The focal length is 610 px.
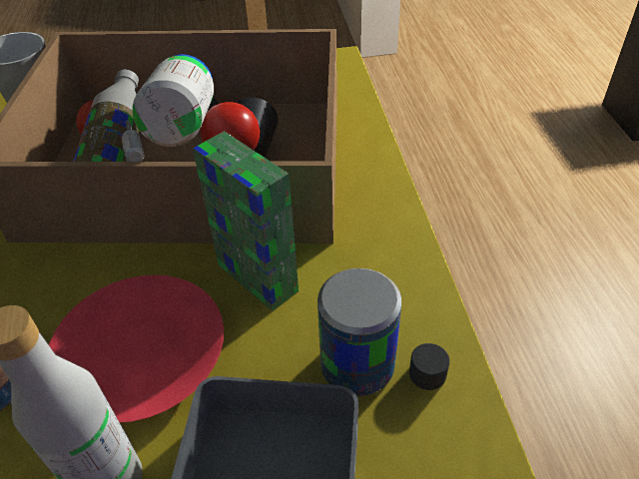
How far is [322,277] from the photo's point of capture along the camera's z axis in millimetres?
699

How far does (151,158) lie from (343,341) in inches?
18.18

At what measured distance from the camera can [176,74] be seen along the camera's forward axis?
0.681m

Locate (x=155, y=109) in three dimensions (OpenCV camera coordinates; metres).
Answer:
(-0.179, -0.142, 0.667)

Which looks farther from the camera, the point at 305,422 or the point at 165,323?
the point at 165,323

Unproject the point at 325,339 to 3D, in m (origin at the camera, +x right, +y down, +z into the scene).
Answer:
(0.006, 0.090, 0.549)

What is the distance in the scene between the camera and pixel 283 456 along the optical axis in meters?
0.551

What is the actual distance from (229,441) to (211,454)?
0.063 feet

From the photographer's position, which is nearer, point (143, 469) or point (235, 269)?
point (143, 469)

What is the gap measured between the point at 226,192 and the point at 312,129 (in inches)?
13.11

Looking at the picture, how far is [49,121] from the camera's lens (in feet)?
2.763

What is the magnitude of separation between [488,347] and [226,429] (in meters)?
0.920

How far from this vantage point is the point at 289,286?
66.5 centimetres

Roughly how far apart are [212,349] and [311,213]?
192mm

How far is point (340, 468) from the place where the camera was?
21.32 inches

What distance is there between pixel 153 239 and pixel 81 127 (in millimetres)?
223

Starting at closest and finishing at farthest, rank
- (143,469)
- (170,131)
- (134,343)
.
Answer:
(143,469)
(134,343)
(170,131)

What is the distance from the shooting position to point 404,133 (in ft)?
6.300

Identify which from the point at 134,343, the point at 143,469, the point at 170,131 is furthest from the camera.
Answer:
the point at 170,131

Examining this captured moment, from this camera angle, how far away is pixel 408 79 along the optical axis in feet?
7.004

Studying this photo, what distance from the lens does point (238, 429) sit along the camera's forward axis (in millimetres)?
570

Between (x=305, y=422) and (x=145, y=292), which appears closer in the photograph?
(x=305, y=422)

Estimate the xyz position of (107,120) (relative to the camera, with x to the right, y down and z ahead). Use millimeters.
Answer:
(-263, -148, 761)
